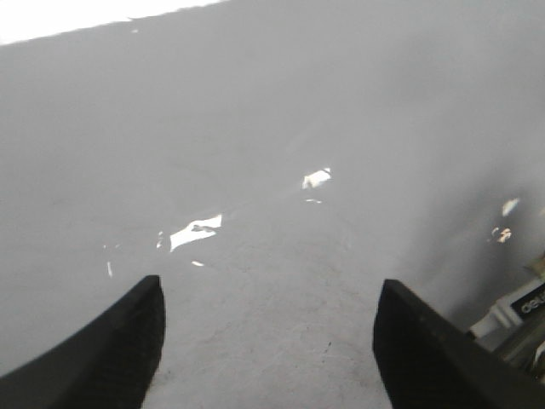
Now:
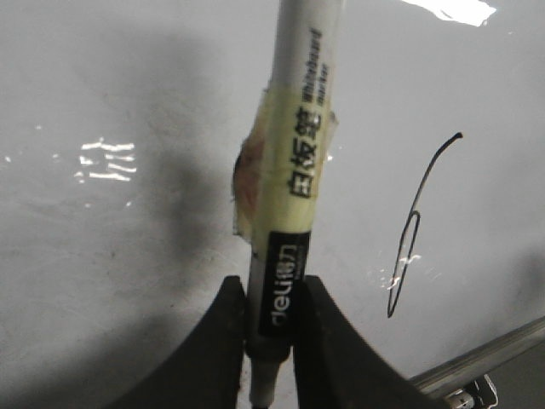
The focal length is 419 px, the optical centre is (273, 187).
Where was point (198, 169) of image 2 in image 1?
[278, 281]
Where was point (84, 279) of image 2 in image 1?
[243, 373]
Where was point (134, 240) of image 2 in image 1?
[260, 339]
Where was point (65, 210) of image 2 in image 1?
[219, 340]
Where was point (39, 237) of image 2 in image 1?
[212, 360]
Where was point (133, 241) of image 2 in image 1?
[259, 340]
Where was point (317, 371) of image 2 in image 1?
on the gripper
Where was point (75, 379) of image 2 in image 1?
out of view
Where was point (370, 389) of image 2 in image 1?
on the gripper
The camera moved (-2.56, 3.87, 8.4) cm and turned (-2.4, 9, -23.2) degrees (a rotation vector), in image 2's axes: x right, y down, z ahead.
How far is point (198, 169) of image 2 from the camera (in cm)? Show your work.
In image 1: (278, 281)
Lens distortion: small
With the camera's turn undone = (278, 281) rotated by (2.4, -9, 23.2) degrees = (179, 246)
Parallax in y = 246 − 169 = 77 px
Pixels from centre = 246 − 187 = 59 px
Depth = (focal length × move down − pixels from centre × move ahead) / parallax = (419 × 3.87 − 59 × 8.4) / 77 = (1621.53 − 495.6) / 77 = 1125.93 / 77 = 14.6 cm
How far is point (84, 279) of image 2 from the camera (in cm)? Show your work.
In image 1: (243, 373)
Lens distortion: small
With the camera's turn undone = (243, 373) rotated by (2.4, -9, 23.2) degrees = (109, 319)
Parallax in y = 319 − 279 = 40 px
Pixels from centre = 319 − 187 = 132 px
Depth = (focal length × move down − pixels from centre × move ahead) / parallax = (419 × 3.87 − 132 × 8.4) / 40 = (1621.53 − 1108.8) / 40 = 512.73 / 40 = 12.8 cm
